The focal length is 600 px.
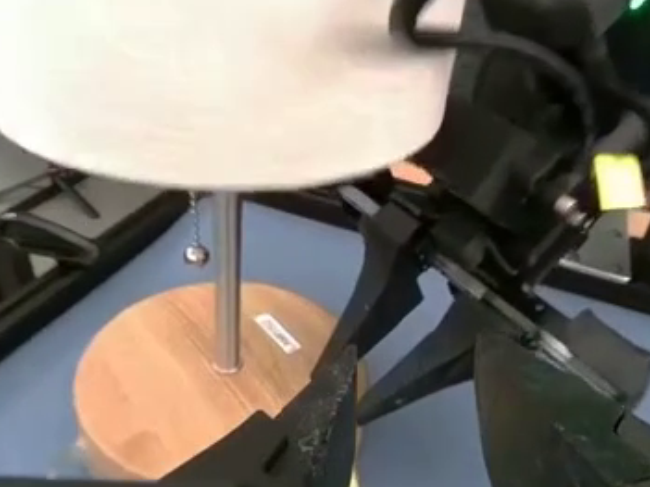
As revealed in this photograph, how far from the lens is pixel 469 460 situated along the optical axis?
0.963ft

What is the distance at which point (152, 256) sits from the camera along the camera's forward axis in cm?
41.8

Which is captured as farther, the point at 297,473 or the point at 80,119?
the point at 80,119

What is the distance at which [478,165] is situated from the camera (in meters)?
0.217

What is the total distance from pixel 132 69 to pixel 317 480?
0.353 ft

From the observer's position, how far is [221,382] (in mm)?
282

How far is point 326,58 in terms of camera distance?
0.465 ft

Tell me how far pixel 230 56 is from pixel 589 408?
0.103 m

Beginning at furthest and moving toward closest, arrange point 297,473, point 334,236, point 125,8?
point 334,236, point 125,8, point 297,473

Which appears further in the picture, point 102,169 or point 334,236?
point 334,236

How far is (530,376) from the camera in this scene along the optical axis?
8.4cm

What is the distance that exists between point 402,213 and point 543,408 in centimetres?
20.4

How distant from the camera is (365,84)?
0.494ft

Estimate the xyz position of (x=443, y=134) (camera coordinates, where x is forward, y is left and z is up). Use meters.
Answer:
(0.226, -0.045, 0.041)

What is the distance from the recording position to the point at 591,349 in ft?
0.715

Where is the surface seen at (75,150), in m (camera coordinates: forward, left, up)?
(0.152, 0.062, 0.023)

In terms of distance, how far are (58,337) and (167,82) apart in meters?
0.253

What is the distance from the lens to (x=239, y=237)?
0.252 meters

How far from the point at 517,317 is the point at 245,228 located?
259 millimetres

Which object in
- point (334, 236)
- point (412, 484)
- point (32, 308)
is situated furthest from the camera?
point (334, 236)

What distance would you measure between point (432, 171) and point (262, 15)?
11.2 cm

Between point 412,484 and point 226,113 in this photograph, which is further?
point 412,484

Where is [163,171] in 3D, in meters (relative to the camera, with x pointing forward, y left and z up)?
(0.149, 0.039, 0.018)
